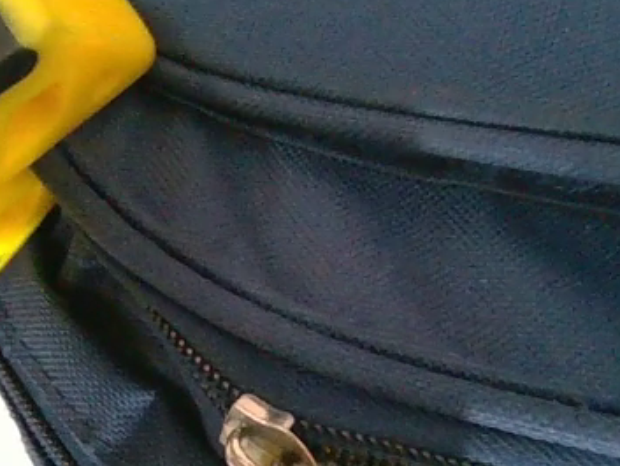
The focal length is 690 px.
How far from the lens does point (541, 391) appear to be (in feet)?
0.253

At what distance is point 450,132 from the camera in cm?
8.4

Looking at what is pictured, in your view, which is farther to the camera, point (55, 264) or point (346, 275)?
point (55, 264)

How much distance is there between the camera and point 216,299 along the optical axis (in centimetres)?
8.9

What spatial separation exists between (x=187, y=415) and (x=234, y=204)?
32mm

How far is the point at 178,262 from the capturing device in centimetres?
9.2

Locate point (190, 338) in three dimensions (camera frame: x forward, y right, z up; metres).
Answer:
(0.092, -0.016, -0.014)

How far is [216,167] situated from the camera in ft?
0.314

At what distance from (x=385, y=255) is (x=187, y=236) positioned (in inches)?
1.05

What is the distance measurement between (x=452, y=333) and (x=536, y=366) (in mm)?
10

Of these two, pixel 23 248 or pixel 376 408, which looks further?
pixel 23 248

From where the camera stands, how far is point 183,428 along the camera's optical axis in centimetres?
9.9

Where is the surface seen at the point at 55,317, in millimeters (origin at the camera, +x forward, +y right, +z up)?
(107, -41, -13)

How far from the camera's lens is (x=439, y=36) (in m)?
0.091

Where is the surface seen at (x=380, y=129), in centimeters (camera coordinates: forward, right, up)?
(8.7, 0.8, 1.2)

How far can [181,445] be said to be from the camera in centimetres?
9.8

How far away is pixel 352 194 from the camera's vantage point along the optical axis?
90 millimetres

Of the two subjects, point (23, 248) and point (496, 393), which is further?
point (23, 248)

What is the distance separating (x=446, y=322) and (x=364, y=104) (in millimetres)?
28
